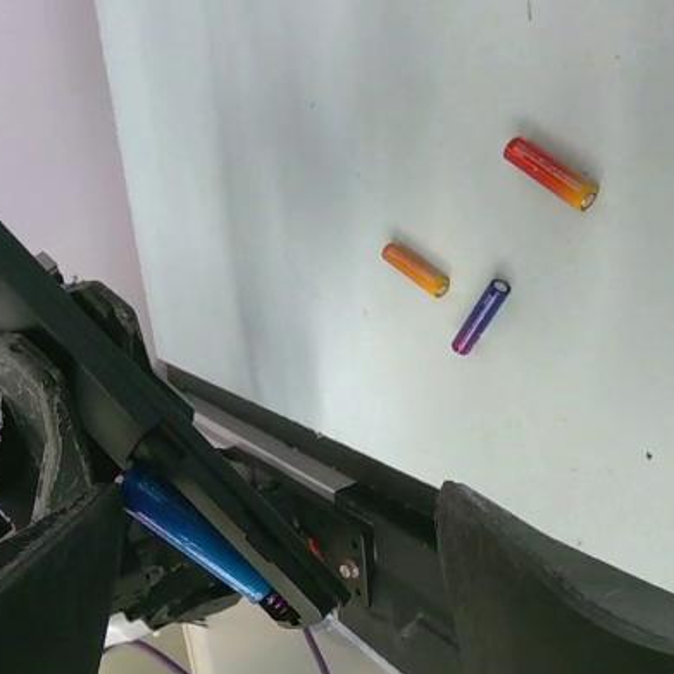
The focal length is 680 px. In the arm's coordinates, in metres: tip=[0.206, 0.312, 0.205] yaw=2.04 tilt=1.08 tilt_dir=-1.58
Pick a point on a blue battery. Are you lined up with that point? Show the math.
Blue battery: pixel (157, 507)
Where the gripper would land, going straight down: (279, 494)
Gap right in the picture ~ -0.016 m
Gap up in the picture ~ -0.005 m
Picture right, in the arm's axes = (cos(yaw), sin(yaw)) = (cos(2.04), sin(2.04)) = (-0.452, 0.892)
Picture up, in the arm's axes = (-sin(yaw), cos(yaw)) = (-0.892, -0.452)
Move = gap right * picture right + gap up * picture up = -0.016 * (-0.452, 0.892) + (-0.005) * (-0.892, -0.452) = (0.012, -0.012) m
Goal = tip + move = (0.206, 0.312) + (0.012, -0.012) = (0.218, 0.300) m
Length of the move = sqrt(0.012**2 + (-0.012)**2) = 0.017 m
Lined up (within 0.02 m)? 0.017 < 0.02, so yes
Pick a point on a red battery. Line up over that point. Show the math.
Red battery: pixel (536, 162)
Where the gripper would land, going straight down: (279, 494)
Gap right in the picture ~ -0.085 m (measured parallel to the ground, though from here the point appears right of the landing spot)
Gap up in the picture ~ 0.051 m
Picture right, in the arm's axes = (cos(yaw), sin(yaw)) = (cos(2.04), sin(2.04)) = (-0.452, 0.892)
Picture up, in the arm's axes = (-sin(yaw), cos(yaw)) = (-0.892, -0.452)
Move = gap right * picture right + gap up * picture up = -0.085 * (-0.452, 0.892) + 0.051 * (-0.892, -0.452) = (-0.007, -0.099) m
Goal = tip + move = (0.206, 0.312) + (-0.007, -0.099) = (0.199, 0.213) m
Length of the move = sqrt((-0.007)**2 + (-0.099)**2) = 0.099 m
Lined up before the move (within 0.02 m)? 0.099 >= 0.02, so no
